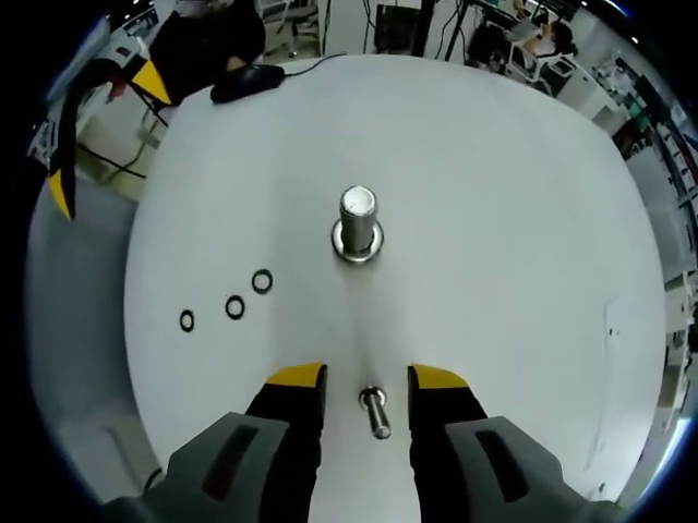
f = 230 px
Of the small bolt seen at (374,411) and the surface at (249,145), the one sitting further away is the surface at (249,145).
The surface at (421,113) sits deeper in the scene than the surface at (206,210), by 3.7 cm.
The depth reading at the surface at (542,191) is 19.7 cm.
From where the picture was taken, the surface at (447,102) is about 22.4 cm away.
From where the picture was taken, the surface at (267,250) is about 16.9 cm away.
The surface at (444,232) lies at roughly 17.7 cm from the camera.
